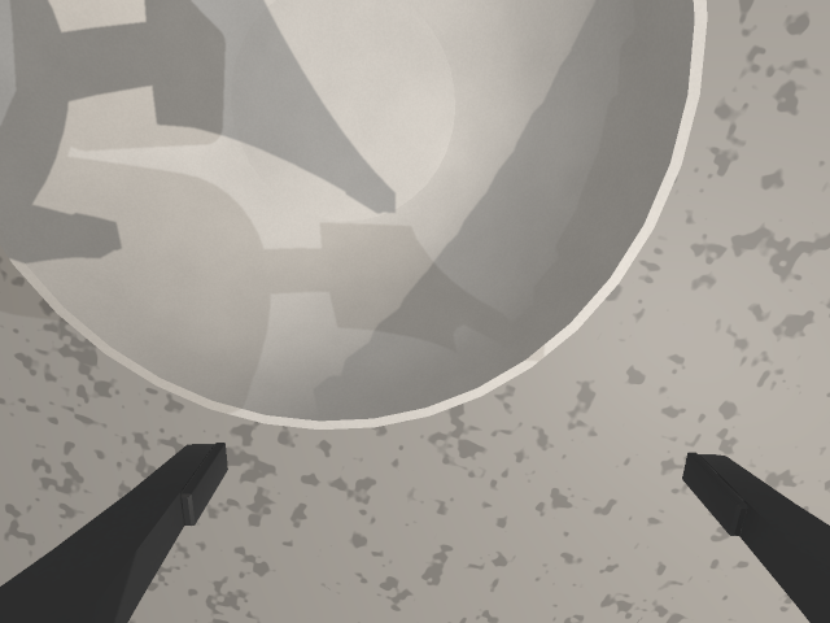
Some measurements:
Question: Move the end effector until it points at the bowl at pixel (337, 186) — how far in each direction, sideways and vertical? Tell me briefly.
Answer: Just 1 inch left and 2 inches up.

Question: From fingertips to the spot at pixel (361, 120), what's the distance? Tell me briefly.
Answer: 5 inches in a straight line.

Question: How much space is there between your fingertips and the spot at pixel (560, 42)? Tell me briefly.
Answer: I estimate 5 inches.

